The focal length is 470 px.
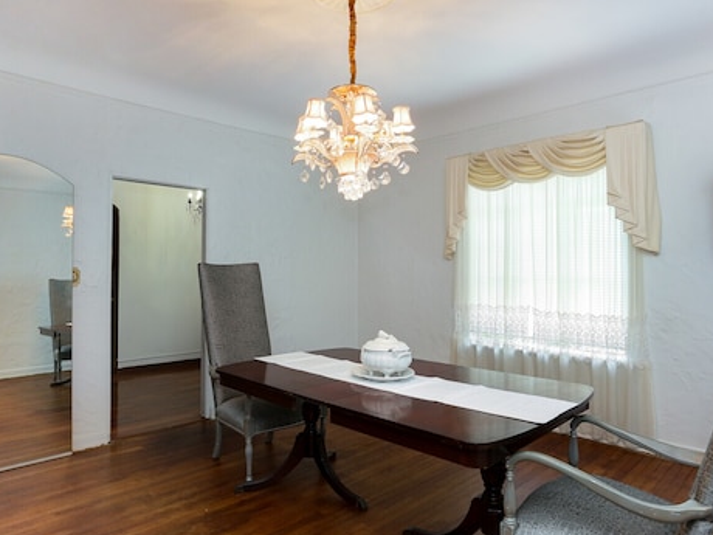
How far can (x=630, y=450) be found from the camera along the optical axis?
10.3 ft

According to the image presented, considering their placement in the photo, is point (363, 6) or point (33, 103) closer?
point (363, 6)

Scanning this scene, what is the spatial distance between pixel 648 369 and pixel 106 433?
3.76m

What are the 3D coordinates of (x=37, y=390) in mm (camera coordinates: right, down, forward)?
(-2137, 824, 3114)

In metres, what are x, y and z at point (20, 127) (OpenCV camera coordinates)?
(-2.15, -0.89, 3.02)

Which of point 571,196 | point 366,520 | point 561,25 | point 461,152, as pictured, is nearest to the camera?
point 366,520

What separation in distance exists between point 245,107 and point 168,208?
2.84m

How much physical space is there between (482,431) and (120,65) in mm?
3153

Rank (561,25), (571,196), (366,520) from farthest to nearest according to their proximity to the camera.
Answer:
(571,196)
(561,25)
(366,520)

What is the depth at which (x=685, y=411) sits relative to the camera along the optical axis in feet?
9.67

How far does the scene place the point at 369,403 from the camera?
1.89 m

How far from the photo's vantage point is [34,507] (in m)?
2.38

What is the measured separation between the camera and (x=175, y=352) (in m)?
6.23

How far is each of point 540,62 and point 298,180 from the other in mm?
2307

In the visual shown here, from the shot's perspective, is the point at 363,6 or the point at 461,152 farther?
the point at 461,152

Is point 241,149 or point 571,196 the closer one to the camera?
point 571,196

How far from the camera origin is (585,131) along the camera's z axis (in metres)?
3.37

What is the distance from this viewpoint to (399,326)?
4.57m

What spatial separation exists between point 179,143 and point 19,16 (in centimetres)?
131

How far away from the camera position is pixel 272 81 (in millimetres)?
3375

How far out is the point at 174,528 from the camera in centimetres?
217

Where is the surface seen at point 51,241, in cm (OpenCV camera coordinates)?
(-204, -17, 313)

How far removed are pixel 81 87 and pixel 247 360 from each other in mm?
2181
